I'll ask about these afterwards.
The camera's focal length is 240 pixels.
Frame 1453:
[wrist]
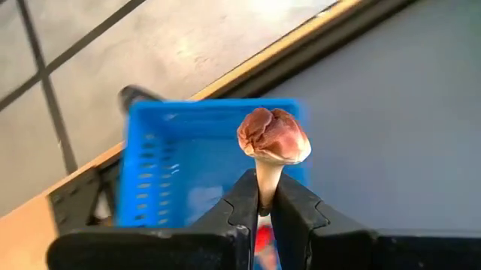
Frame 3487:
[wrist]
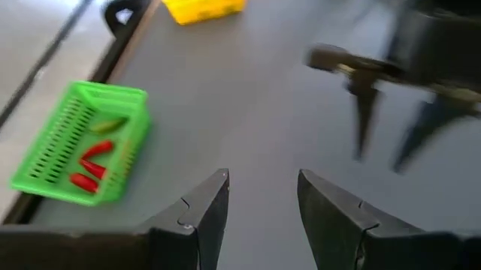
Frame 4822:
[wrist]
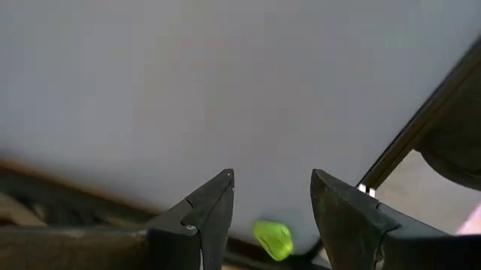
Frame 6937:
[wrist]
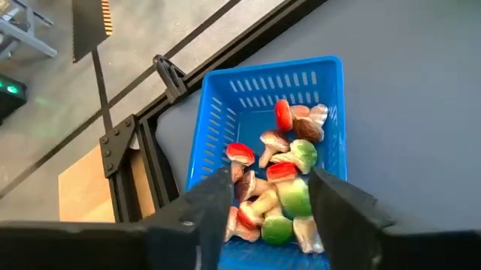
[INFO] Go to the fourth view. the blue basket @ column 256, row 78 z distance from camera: 7.9 inches
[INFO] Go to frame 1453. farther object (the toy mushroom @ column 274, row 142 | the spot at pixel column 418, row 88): The spot at pixel column 418, row 88
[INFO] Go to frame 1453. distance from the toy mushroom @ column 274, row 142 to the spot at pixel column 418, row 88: 6.6 inches
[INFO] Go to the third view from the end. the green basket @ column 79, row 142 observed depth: 13.9 inches
